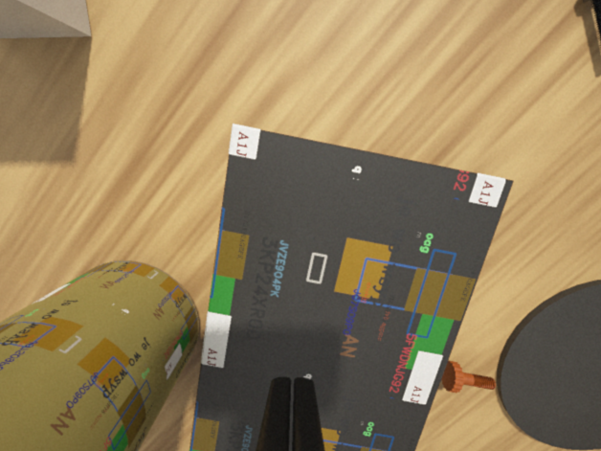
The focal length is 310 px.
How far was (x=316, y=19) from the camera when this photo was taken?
12.6cm

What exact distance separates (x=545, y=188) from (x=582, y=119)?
0.031 meters

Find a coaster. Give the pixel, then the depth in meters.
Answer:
[559,370], 0.160 meters

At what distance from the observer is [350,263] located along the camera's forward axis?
0.130m

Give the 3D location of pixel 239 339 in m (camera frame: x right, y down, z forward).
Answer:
(-0.027, 0.051, 0.141)

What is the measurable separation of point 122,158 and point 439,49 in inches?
5.65

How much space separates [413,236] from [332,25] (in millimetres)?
91

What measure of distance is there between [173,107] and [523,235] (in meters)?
0.168

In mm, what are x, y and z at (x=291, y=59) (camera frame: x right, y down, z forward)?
(-4, -68, 130)

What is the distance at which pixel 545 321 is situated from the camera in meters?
0.153

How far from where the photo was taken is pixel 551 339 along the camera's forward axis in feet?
0.510

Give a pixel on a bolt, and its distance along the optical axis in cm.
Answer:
(459, 378), 15.1 cm

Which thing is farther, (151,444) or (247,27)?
(151,444)

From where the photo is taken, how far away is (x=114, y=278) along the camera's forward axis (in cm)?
13.1

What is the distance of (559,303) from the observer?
0.150 metres

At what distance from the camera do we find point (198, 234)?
0.492 ft

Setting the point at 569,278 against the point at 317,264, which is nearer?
the point at 317,264

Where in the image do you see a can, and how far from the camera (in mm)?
(92, 362), 94 mm

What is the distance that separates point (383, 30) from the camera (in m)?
0.126

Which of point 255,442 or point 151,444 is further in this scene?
point 151,444

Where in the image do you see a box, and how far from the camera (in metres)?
(338, 289), 0.133 metres
